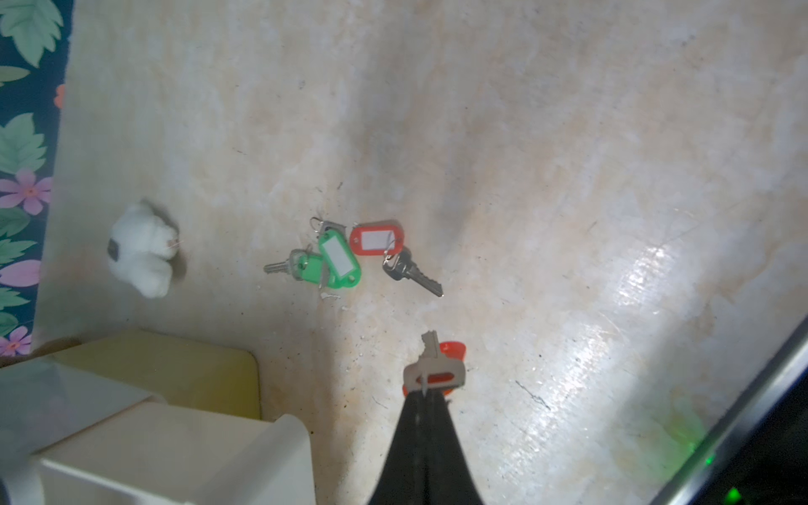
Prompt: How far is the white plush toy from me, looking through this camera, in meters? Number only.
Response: 0.272

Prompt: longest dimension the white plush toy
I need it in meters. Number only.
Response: 0.077

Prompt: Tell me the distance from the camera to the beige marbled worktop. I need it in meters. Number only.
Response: 0.181

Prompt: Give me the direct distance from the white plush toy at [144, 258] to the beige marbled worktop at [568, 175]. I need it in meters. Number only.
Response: 0.375

